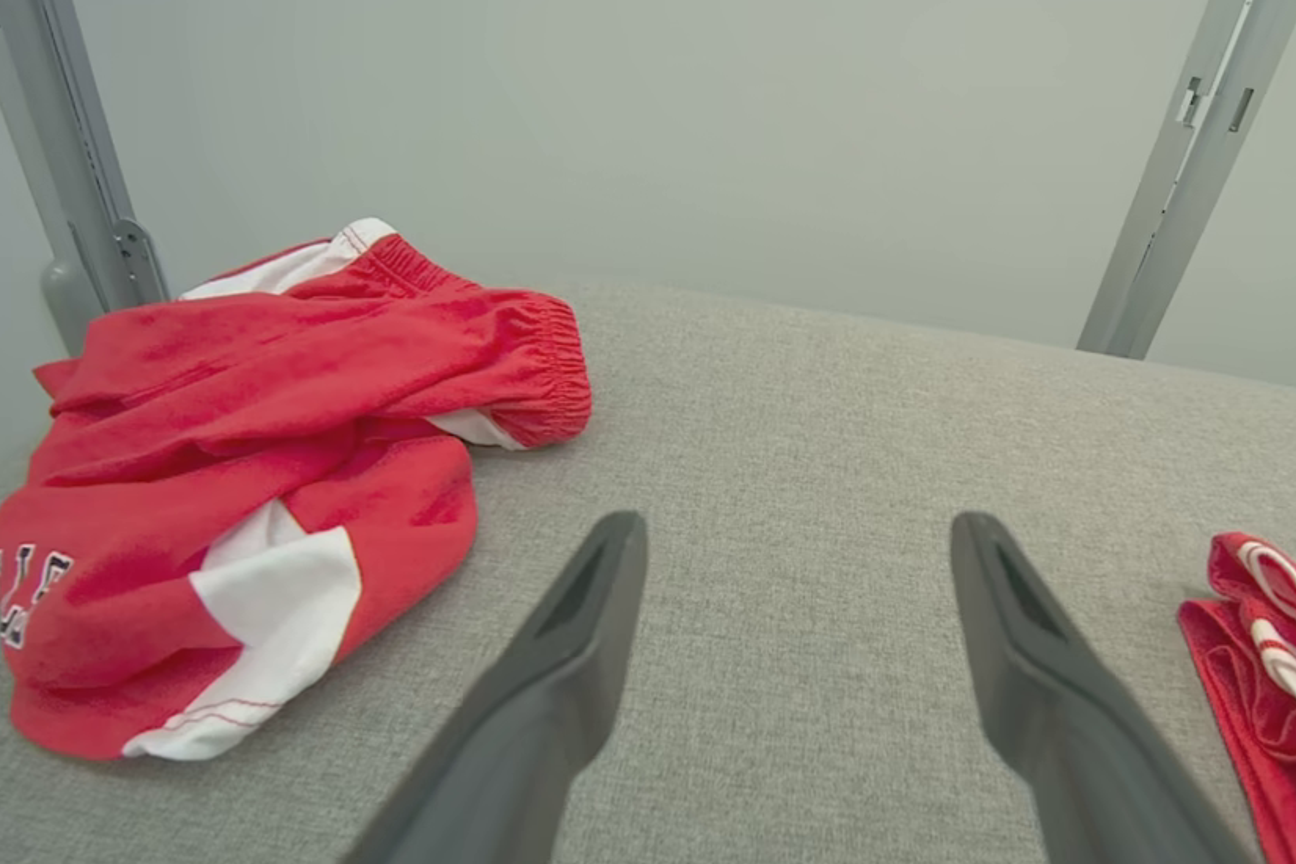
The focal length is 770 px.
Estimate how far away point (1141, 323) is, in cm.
75.3
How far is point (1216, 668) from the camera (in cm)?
24.1
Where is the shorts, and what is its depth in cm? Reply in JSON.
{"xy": [264, 427], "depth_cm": 22.8}
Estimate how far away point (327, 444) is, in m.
0.24
